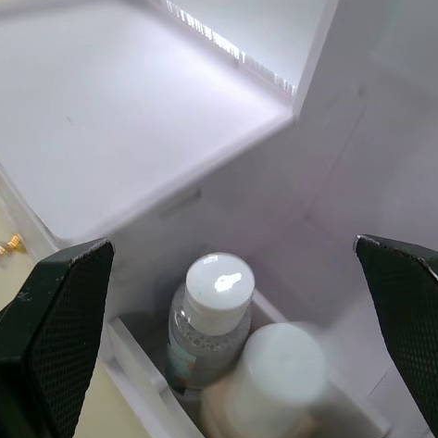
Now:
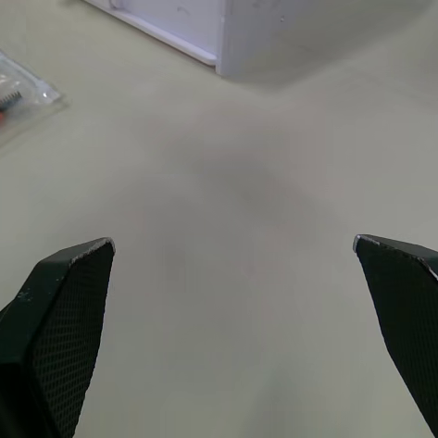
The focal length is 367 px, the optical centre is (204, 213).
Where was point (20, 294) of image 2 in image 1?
on the gripper
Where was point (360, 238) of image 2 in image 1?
on the gripper
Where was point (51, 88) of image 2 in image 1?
out of view
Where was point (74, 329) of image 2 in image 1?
on the gripper
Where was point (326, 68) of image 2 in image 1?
out of view
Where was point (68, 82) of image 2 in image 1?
out of view
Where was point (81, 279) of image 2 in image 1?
on the gripper
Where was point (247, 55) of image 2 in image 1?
out of view
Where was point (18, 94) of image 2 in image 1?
out of view
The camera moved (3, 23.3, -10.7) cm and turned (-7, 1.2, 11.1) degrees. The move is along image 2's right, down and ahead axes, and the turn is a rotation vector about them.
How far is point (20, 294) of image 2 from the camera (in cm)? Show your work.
In image 1: it moves with the camera, so can't triangulate
Estimated depth ≈ 6.5 cm
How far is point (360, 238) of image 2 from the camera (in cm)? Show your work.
In image 1: it moves with the camera, so can't triangulate
Estimated depth ≈ 10.0 cm
